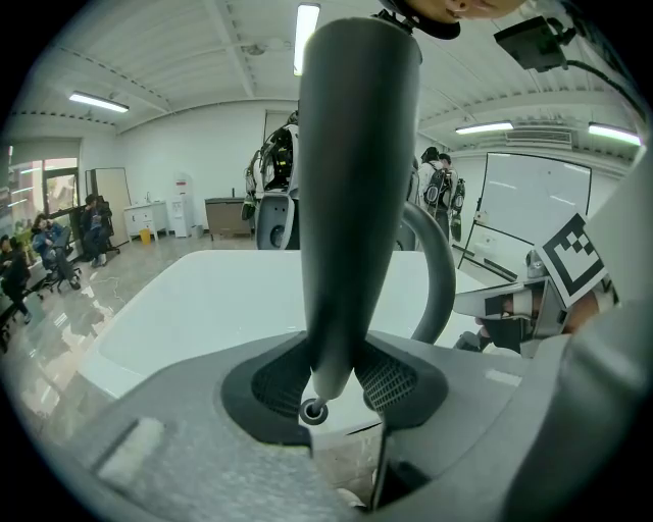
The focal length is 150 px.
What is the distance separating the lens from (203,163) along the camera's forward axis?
2.152m

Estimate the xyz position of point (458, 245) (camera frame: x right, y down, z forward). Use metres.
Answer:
(3.374, -0.326, 3.356)

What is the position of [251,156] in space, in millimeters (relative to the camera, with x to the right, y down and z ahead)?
(-1464, -1899, 2408)

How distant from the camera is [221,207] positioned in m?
2.185

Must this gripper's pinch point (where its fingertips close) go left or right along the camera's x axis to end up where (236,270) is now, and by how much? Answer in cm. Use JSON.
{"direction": "left", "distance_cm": 45.8}

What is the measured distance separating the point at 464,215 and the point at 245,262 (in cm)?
457.0

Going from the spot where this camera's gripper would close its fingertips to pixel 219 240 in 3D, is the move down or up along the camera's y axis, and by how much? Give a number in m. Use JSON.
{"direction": "up", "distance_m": 0.364}

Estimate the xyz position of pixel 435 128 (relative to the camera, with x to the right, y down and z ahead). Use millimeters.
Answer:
(2395, -2934, 2479)

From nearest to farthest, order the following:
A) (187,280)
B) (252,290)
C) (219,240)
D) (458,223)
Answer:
(187,280) → (252,290) → (458,223) → (219,240)

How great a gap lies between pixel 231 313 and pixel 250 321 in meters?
0.112

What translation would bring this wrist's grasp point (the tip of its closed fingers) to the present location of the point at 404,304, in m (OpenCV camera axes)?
(0.463, 0.242, 0.786)

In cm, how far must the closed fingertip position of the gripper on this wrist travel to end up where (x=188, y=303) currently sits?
77.2

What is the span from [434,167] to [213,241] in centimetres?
333.1

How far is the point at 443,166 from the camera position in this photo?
1257mm

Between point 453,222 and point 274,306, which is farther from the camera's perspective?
point 453,222

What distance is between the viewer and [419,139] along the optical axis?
9.258ft

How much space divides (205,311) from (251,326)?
0.822 feet

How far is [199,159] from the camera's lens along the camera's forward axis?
2.092 m

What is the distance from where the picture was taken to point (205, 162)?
2.159 metres

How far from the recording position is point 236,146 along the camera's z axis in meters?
2.240

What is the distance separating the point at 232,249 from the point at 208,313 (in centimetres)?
176.2

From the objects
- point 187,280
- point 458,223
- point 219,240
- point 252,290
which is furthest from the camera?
point 219,240

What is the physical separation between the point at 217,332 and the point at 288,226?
2.284ft

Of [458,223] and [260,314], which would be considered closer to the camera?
[260,314]

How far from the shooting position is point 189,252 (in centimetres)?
185.0

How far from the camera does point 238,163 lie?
2.380m

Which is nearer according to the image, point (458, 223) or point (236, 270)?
point (236, 270)
